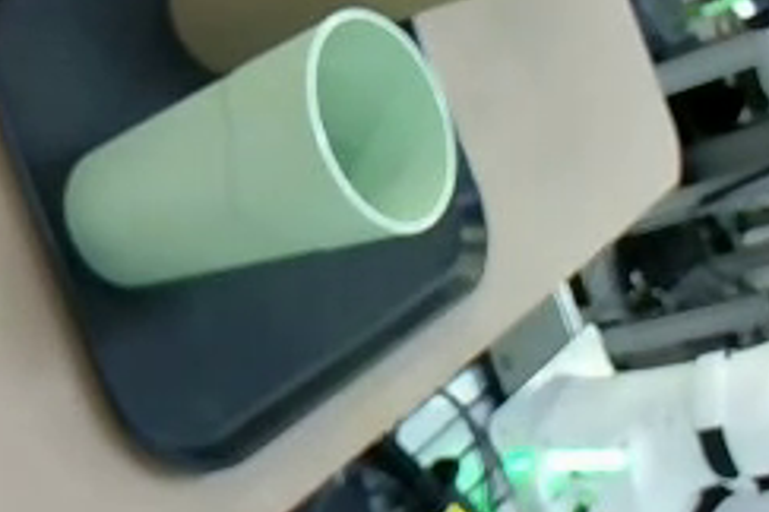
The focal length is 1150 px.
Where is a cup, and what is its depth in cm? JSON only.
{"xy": [314, 146], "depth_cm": 39.4}
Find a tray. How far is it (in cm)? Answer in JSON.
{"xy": [210, 365], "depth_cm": 54.8}
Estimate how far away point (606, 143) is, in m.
0.958
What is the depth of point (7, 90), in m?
0.490
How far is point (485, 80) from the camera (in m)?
0.825
